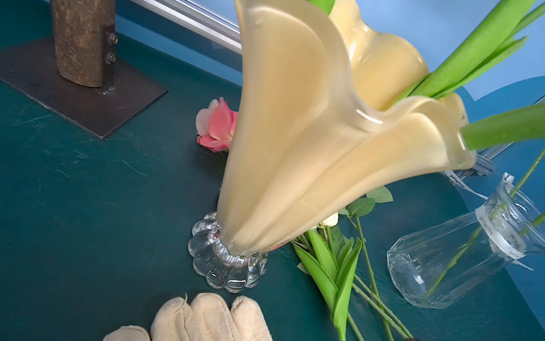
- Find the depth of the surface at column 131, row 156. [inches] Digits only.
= 11.4
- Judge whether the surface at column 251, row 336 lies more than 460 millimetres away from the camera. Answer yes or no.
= no
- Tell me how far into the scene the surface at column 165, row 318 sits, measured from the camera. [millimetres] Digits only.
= 200
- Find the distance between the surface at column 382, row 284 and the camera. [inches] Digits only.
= 13.9
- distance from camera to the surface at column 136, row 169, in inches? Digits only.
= 11.2
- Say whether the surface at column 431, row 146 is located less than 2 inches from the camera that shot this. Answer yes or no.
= no
